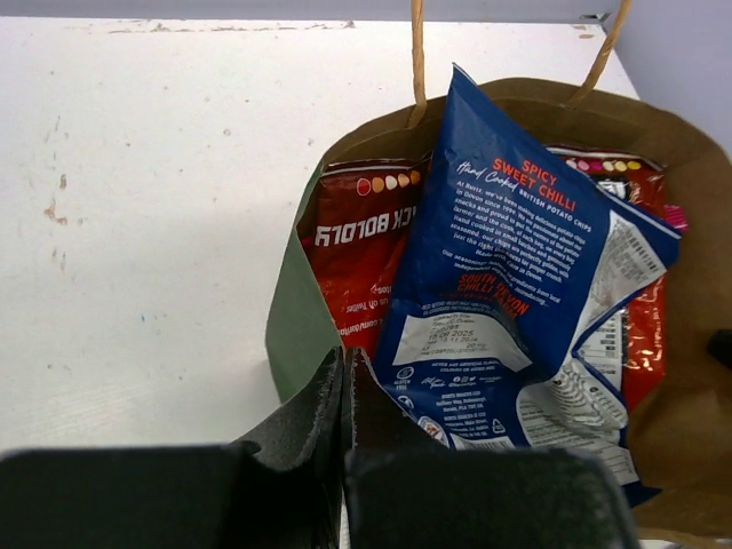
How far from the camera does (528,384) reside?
18.9cm

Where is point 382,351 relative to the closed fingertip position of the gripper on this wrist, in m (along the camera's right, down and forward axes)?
(0.012, 0.004, 0.024)

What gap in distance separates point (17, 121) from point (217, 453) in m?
0.533

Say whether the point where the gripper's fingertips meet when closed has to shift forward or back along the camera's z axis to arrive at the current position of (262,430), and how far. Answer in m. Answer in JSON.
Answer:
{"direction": "back", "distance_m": 0.065}

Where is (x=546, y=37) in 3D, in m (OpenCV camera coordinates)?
(0.267, -0.372, 0.682)

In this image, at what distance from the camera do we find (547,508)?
3.2cm

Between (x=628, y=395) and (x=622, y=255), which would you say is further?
(x=628, y=395)

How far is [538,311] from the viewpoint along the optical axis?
0.162 m

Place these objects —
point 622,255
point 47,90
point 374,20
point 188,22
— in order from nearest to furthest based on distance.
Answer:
1. point 622,255
2. point 47,90
3. point 188,22
4. point 374,20

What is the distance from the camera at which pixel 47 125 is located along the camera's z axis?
0.427 meters

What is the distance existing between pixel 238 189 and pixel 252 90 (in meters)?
0.129

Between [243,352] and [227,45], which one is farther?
[227,45]

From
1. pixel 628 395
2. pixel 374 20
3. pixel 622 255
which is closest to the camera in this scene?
pixel 622 255

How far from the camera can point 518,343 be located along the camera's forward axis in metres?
0.173

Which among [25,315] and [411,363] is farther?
[25,315]

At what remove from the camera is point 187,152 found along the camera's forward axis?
45.6 cm

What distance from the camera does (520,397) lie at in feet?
0.640

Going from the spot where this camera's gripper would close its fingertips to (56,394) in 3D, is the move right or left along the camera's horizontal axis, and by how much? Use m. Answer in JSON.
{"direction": "left", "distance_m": 0.248}

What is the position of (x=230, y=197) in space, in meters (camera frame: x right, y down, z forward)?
(-0.146, -0.082, 0.453)

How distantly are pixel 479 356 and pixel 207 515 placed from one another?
16.4 cm

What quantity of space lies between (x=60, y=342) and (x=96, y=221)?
0.374ft

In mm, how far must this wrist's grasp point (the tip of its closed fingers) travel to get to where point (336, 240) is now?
39

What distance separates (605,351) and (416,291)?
0.103m

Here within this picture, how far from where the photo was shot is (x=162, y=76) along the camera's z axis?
1.573 ft

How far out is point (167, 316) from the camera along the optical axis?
398mm

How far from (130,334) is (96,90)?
0.858 feet

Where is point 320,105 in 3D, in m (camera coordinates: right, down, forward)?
(-0.062, -0.202, 0.522)
